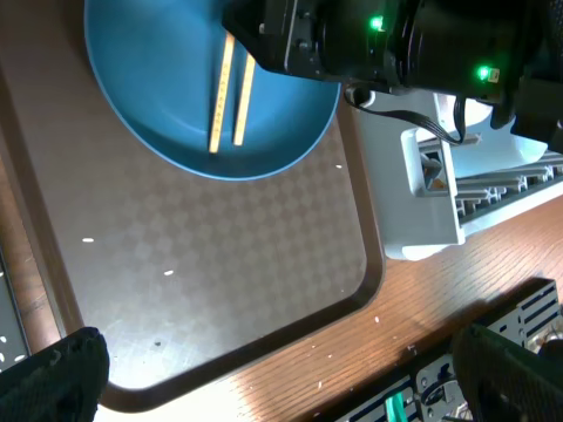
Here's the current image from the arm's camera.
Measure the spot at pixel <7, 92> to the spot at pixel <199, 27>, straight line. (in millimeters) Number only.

154

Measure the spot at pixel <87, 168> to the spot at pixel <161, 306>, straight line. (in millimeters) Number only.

124

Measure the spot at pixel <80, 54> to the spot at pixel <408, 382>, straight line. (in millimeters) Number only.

444

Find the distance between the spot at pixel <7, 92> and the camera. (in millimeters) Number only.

260

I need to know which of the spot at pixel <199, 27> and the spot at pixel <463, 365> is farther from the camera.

spot at pixel <199, 27>

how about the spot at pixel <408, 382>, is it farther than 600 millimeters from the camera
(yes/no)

no

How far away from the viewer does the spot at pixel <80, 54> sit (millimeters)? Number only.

282

